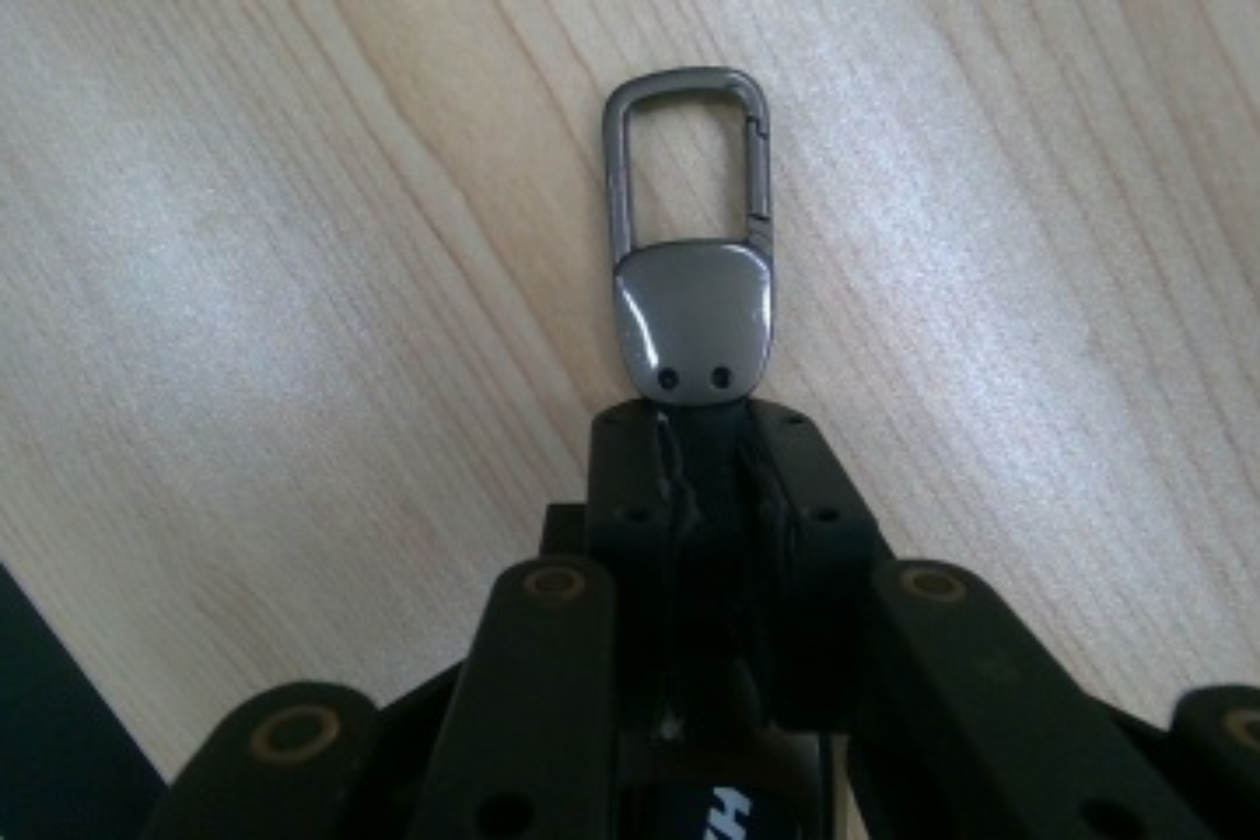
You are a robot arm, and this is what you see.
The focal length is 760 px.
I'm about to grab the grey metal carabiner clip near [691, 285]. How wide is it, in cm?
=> 2.0 centimetres
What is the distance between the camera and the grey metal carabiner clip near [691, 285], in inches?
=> 3.5 inches
